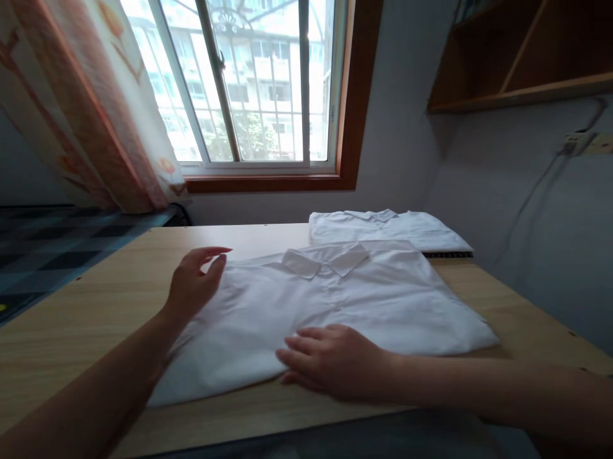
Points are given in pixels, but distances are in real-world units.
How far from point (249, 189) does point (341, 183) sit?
0.530 m

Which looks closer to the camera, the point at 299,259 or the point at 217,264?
the point at 217,264

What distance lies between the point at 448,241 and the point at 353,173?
31.62 inches

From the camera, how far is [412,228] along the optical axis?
60.9 cm

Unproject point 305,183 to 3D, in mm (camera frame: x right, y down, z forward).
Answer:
(-5, -353, 1184)

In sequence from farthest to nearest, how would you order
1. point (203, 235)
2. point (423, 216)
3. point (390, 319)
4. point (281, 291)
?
point (423, 216), point (203, 235), point (281, 291), point (390, 319)

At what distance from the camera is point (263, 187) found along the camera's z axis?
3.826 ft

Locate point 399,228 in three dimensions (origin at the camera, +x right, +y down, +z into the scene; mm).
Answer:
(289, -5, 613)

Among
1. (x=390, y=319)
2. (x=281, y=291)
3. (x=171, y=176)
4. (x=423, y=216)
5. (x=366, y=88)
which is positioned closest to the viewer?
(x=390, y=319)

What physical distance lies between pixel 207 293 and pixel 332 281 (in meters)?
0.227

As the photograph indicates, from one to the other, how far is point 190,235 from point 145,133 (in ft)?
2.276

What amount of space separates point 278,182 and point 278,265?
2.733 ft

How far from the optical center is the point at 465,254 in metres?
0.506

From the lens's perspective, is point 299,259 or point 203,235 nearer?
point 299,259

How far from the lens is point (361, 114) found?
975 millimetres

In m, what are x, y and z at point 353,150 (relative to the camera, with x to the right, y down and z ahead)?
(0.258, -0.574, 1.094)

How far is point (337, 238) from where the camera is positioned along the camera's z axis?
560mm

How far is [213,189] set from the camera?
1.140 m

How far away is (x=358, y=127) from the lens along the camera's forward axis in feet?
3.338

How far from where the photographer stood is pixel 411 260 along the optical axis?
1.483ft

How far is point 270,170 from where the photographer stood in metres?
1.139

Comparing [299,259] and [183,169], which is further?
[183,169]

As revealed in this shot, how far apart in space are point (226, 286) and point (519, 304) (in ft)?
1.846
